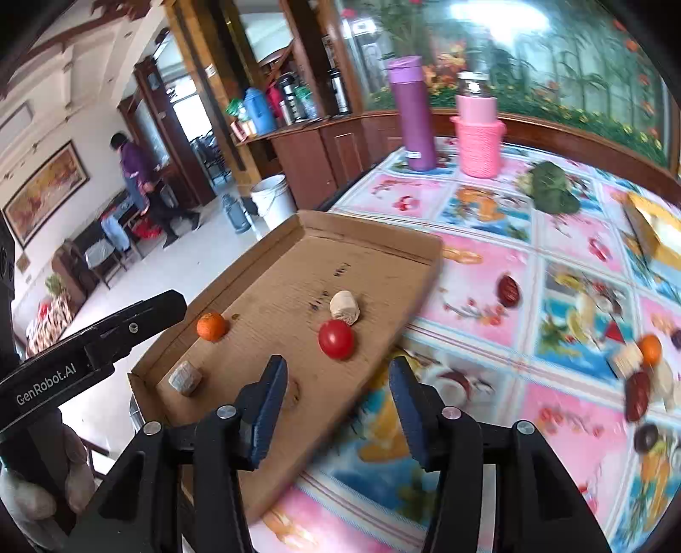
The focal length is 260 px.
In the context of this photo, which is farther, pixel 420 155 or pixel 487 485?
pixel 420 155

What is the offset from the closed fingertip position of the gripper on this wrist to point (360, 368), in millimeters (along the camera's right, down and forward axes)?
(18, 23, 71)

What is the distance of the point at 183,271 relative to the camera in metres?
2.031

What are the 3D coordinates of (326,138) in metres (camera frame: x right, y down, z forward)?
(-0.057, -0.875, 1.290)

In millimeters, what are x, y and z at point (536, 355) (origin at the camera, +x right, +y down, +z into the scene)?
(162, 50, 162)

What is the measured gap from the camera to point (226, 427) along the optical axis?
0.218ft

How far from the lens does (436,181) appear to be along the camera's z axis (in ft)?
1.280

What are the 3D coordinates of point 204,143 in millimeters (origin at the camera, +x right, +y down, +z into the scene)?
(-2134, -2419, 3301)

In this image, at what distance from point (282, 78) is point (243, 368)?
1.901 meters

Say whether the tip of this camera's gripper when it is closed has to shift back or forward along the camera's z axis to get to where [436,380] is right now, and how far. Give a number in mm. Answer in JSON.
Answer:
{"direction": "forward", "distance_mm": 49}

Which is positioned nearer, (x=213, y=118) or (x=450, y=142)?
(x=450, y=142)

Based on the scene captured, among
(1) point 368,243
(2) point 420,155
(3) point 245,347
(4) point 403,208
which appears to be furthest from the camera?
(2) point 420,155

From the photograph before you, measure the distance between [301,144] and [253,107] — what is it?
0.461m

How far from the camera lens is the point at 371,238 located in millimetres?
290

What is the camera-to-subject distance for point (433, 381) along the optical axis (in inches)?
7.06

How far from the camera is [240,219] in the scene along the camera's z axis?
2.070 meters

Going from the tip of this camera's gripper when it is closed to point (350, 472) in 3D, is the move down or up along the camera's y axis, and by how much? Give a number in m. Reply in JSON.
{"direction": "down", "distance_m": 0.086}

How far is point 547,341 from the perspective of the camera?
165 millimetres

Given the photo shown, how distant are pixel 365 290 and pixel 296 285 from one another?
3.16 inches

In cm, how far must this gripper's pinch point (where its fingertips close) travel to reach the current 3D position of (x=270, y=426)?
5.6

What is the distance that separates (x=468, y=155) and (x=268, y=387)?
44.9 cm

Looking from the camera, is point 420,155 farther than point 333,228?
Yes

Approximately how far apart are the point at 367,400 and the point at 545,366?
0.148 metres

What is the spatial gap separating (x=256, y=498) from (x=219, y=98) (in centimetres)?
227.2

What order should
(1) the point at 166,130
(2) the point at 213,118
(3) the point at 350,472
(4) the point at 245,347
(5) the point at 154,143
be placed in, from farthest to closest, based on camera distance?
(5) the point at 154,143 → (1) the point at 166,130 → (2) the point at 213,118 → (4) the point at 245,347 → (3) the point at 350,472

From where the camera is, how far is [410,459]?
0.472 ft

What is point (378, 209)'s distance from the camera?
1.206 feet
